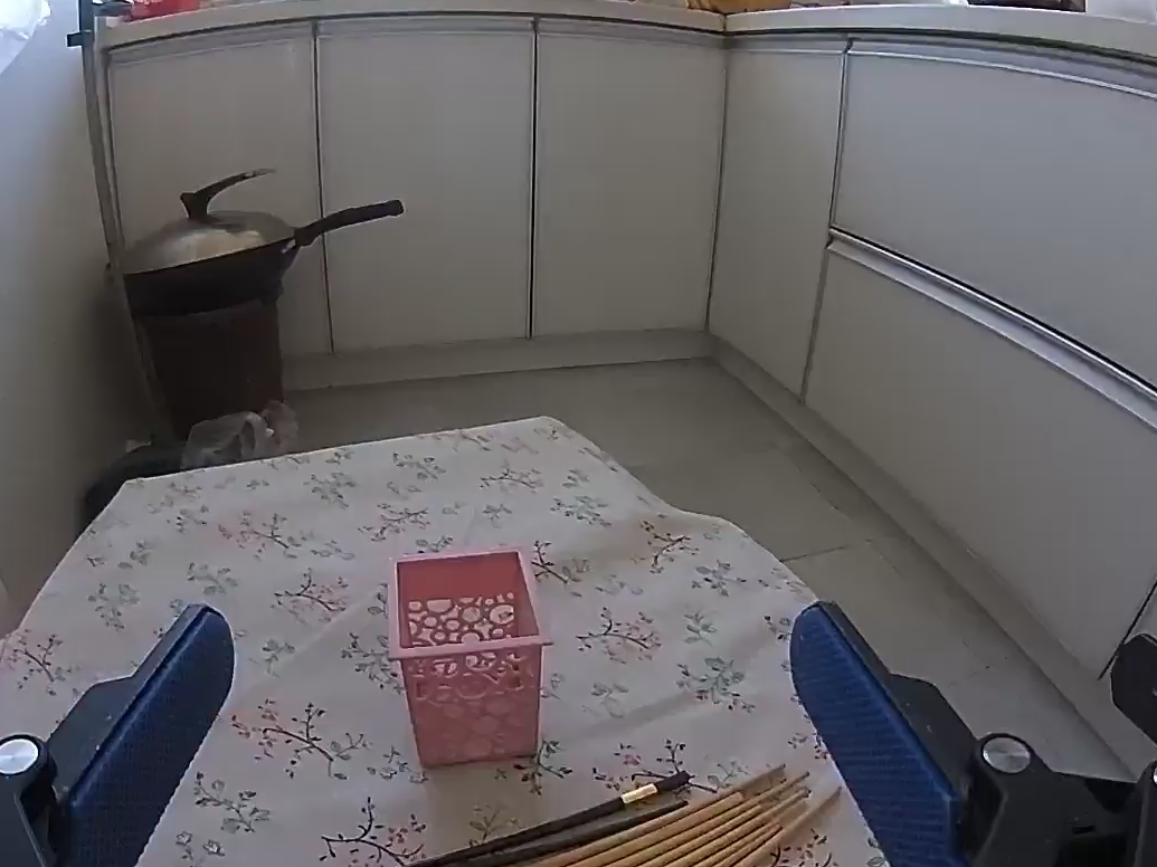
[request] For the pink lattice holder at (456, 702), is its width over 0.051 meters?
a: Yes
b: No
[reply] a
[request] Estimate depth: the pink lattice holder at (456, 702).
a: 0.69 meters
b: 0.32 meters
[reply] b
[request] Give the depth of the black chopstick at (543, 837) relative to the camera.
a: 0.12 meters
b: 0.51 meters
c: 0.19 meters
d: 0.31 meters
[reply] d
